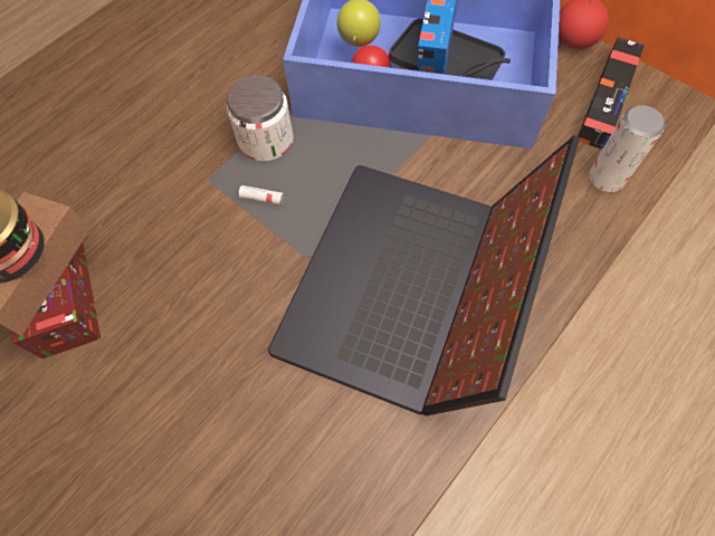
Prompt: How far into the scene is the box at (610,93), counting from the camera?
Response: roughly 86.5 cm

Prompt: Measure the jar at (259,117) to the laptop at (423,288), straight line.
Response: roughly 32.7 cm

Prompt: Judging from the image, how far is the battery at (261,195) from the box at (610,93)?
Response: roughly 55.6 cm

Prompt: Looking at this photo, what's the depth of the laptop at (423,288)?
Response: roughly 75.8 cm

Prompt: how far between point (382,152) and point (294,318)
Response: roughly 30.4 cm

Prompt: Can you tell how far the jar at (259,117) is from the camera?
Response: roughly 78.0 cm

